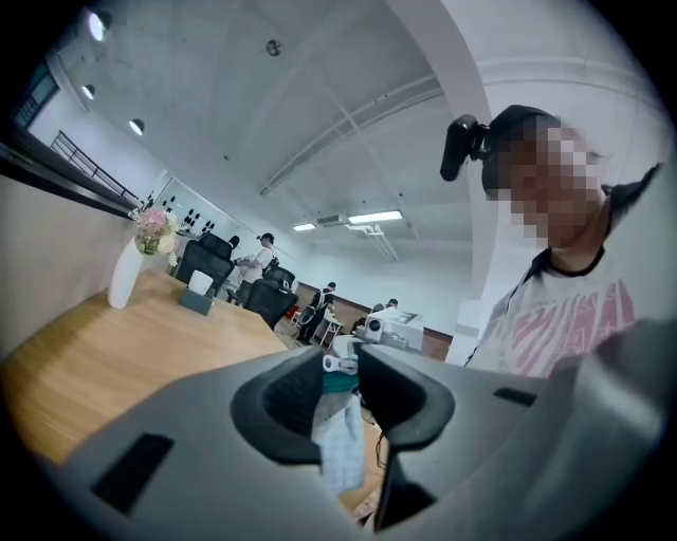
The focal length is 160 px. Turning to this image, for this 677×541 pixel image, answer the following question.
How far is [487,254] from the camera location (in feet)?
4.438

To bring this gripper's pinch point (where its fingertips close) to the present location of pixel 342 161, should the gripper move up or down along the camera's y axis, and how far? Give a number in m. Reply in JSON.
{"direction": "up", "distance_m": 2.053}

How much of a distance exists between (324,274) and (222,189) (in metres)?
4.175

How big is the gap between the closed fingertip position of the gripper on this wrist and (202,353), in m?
0.508

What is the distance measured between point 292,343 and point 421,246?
3.417 meters

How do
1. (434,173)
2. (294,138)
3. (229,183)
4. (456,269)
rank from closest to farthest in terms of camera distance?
(434,173) < (294,138) < (456,269) < (229,183)

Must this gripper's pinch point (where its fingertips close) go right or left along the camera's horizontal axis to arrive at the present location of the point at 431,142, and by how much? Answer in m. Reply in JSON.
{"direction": "right", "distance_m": 1.249}

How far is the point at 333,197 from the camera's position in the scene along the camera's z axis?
12.042 ft

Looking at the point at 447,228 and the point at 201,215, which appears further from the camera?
the point at 201,215

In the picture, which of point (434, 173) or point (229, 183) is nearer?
point (434, 173)

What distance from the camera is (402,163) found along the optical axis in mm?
2141

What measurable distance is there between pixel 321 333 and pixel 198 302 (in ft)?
12.324

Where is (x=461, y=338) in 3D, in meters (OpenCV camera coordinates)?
(1.933, 1.106, 2.023)

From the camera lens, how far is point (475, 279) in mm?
1820

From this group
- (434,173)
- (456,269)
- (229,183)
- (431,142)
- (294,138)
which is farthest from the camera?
(229,183)

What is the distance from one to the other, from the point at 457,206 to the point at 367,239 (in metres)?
2.340

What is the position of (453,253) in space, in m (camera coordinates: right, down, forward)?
(2.602, -0.353, 3.164)

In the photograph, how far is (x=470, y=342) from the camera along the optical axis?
191.5 centimetres

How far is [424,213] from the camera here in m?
2.785

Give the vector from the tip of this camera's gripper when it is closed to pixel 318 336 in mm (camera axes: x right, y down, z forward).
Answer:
(-526, 1736, 3865)

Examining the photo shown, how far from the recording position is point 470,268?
2.825 meters

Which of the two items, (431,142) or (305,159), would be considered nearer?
(431,142)

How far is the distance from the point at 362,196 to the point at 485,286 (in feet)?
9.243

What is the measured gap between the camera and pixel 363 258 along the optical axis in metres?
4.560

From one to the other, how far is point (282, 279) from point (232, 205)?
14.493 feet

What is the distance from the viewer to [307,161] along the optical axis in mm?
2780

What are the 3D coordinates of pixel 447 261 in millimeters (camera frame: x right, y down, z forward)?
(2447, -158, 3167)
